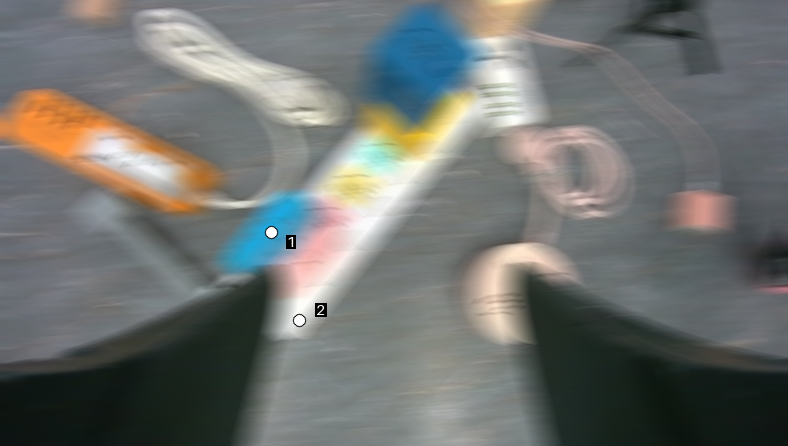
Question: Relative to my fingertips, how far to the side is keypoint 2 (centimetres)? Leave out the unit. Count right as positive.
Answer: -8.7

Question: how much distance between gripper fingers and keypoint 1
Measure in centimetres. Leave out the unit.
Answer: 12.7

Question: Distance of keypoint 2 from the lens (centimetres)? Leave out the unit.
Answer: 35.6

